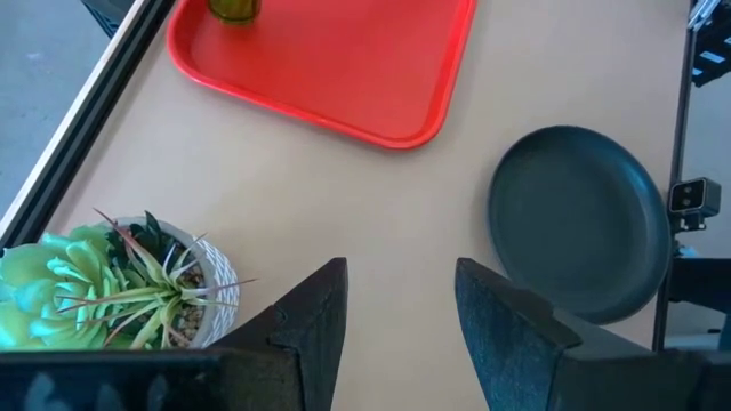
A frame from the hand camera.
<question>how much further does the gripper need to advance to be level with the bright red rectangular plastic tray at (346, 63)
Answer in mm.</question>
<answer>428</answer>
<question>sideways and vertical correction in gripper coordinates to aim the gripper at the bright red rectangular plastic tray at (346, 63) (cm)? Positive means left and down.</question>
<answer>(4.1, -7.1)</answer>
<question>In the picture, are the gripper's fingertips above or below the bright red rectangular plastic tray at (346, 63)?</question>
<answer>below</answer>
